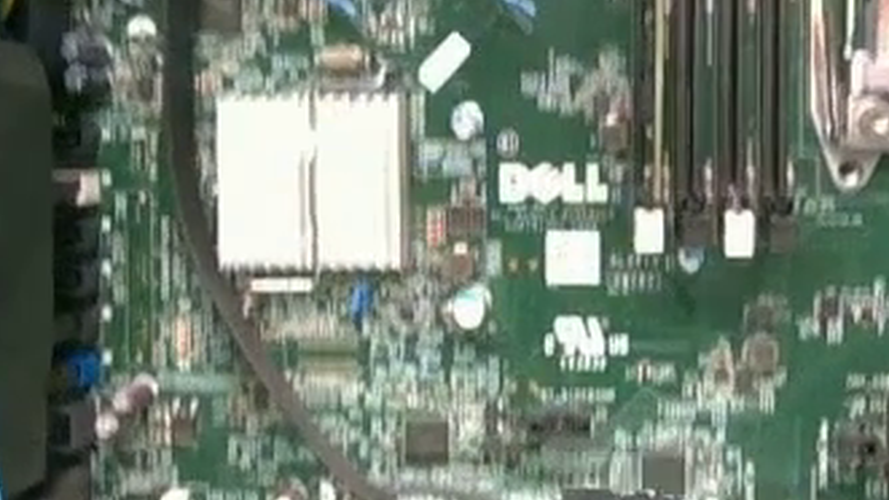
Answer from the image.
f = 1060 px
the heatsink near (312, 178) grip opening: 4 cm.
